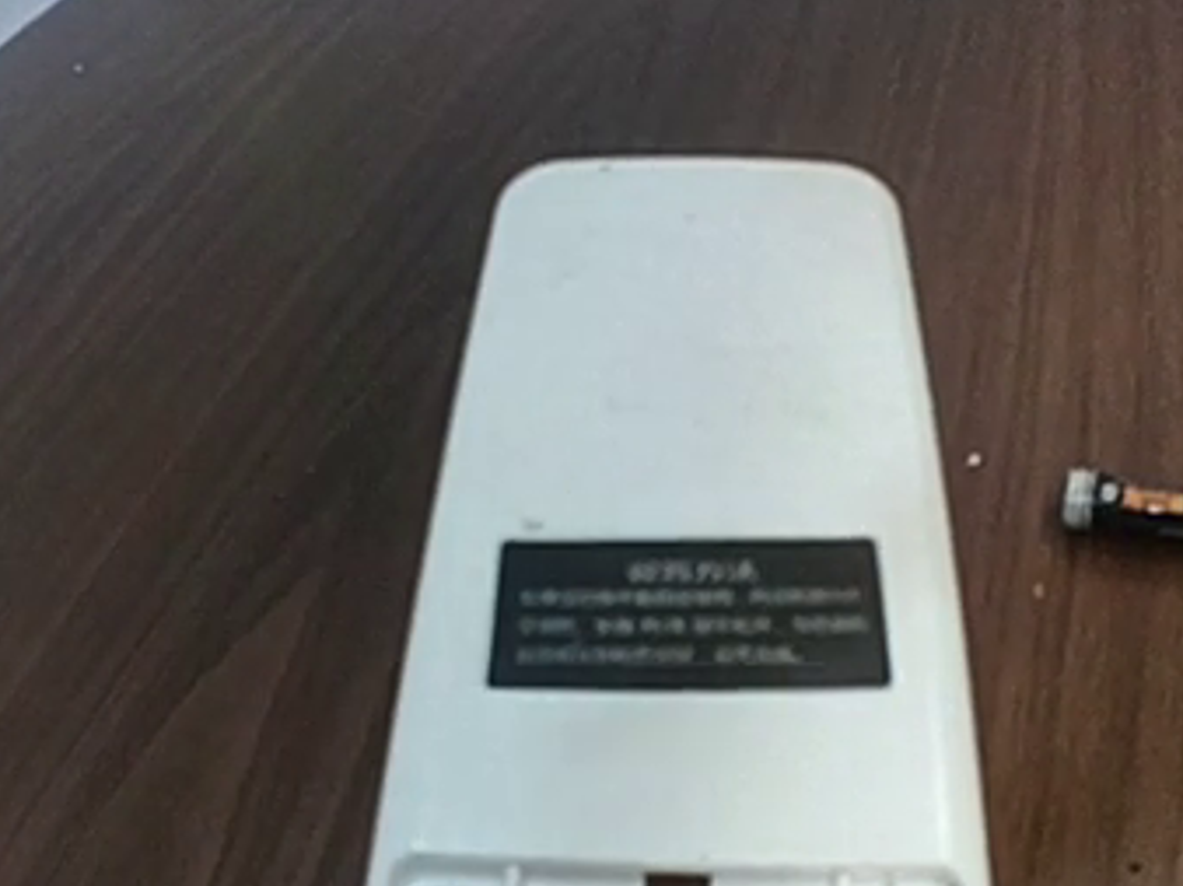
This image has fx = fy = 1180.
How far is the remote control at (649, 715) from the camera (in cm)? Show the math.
Real size ≈ 5.2 cm
Edge pixels: (397, 711), (974, 721)
Size in the image = √((974 - 397)² + (721 - 711)²) = 577 px
Distance from the camera = focal length · real size / size in the image = 1180 · 5.2 / 577 = 10.6 cm
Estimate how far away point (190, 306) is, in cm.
29.8
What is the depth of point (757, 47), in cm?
32.8
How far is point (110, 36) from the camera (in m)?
0.52
